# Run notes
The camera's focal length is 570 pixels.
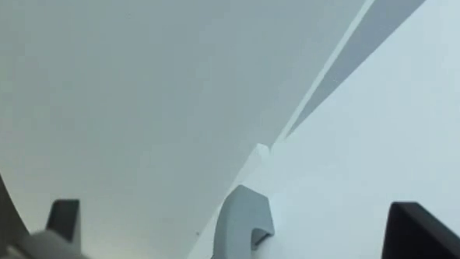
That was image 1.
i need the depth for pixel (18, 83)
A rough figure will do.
0.46 meters or so.
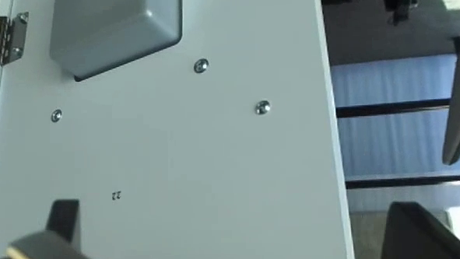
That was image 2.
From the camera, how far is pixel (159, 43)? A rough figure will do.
It's 0.35 meters away.
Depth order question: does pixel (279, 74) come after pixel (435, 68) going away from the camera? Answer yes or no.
No.
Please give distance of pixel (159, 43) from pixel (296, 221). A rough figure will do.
Roughly 0.14 meters in a straight line.
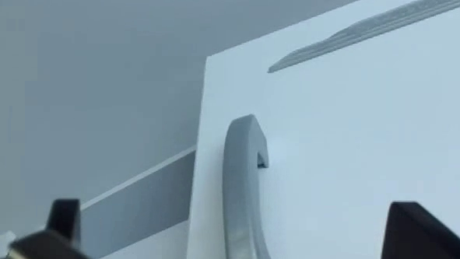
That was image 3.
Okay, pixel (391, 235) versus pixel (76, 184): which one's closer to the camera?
Closer: pixel (391, 235)
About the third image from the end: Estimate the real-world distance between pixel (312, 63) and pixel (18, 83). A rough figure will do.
I get 0.24 meters.
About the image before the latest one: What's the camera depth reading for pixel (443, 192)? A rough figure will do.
Somewhere near 2.68 meters.
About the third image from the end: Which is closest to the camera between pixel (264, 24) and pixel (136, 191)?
Pixel (264, 24).
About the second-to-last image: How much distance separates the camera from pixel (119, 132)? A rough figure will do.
About 0.34 meters.
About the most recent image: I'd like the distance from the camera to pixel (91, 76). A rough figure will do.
Its depth is about 0.49 meters.
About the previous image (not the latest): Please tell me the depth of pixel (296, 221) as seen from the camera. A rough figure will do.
That's 0.27 meters.
